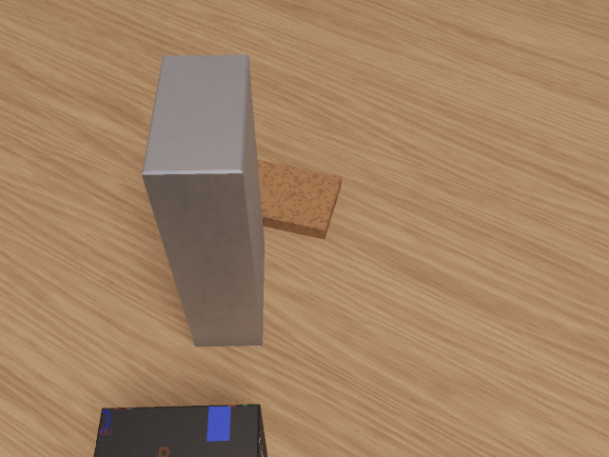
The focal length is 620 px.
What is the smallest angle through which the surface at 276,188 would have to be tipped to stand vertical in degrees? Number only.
90

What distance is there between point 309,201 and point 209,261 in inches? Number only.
4.4

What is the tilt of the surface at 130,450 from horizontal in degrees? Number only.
0

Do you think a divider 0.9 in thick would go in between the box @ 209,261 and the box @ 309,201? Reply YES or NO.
NO

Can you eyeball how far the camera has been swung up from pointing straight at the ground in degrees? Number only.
37

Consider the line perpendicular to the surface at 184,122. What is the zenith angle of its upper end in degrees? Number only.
0

